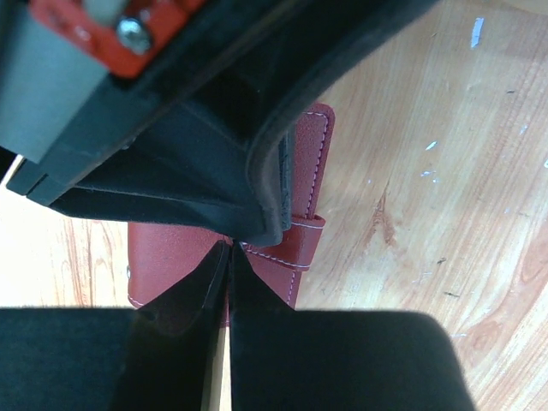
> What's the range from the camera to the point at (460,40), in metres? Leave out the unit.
0.123
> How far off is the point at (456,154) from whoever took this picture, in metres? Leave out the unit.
0.140
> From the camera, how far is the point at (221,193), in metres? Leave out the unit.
0.099
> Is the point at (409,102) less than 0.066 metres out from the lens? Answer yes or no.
No.
